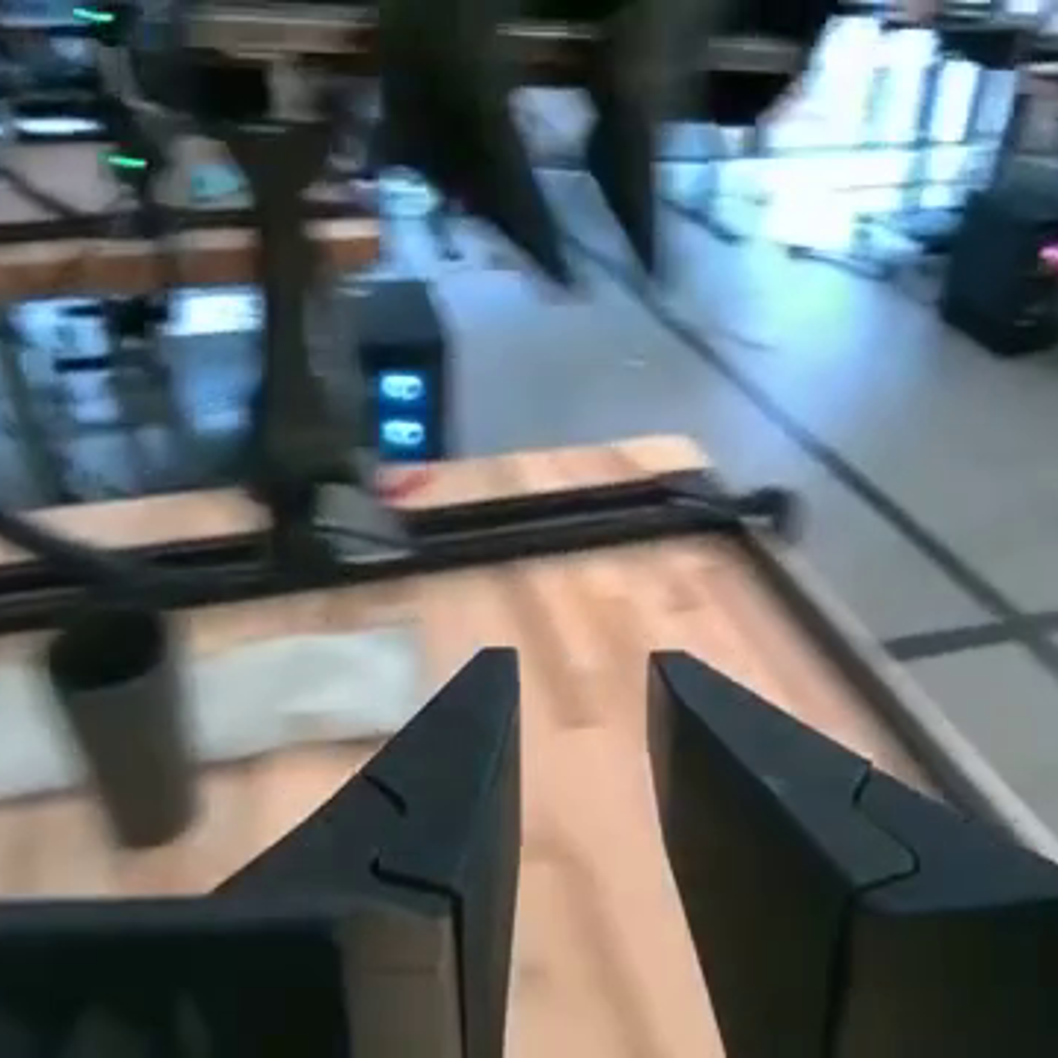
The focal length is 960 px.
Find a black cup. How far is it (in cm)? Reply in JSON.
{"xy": [130, 721], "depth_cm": 50.0}
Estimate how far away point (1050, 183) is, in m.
3.46
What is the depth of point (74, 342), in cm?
279.7
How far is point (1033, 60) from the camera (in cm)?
385.0
